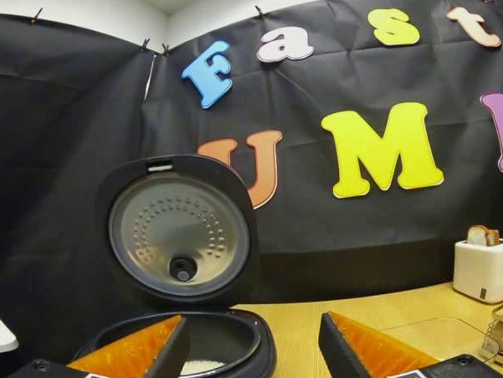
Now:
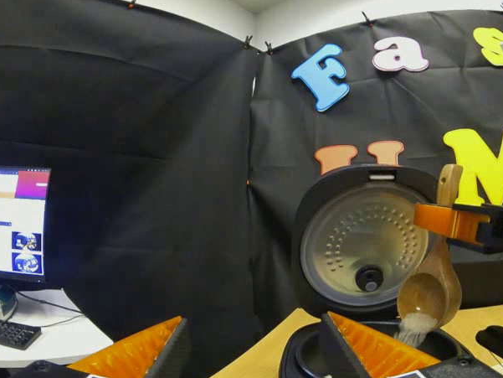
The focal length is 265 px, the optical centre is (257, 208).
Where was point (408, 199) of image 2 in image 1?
[197, 187]
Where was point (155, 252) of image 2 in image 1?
[54, 258]
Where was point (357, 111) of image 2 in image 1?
[239, 104]
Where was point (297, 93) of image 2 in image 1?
[186, 92]
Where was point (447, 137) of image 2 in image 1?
[325, 122]
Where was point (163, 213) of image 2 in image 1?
[58, 219]
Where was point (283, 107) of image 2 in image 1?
[172, 107]
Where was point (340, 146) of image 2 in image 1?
[221, 140]
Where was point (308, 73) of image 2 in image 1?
[196, 71]
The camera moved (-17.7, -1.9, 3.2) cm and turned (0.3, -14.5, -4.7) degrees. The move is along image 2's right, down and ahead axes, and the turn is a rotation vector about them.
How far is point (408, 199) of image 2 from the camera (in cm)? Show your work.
Match in image 1: (197, 187)
Lens distortion: too large to triangulate
Estimated depth ≈ 28.8 cm
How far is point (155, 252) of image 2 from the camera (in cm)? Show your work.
Match in image 1: (54, 258)
Lens distortion: too large to triangulate
Estimated depth ≈ 84.7 cm
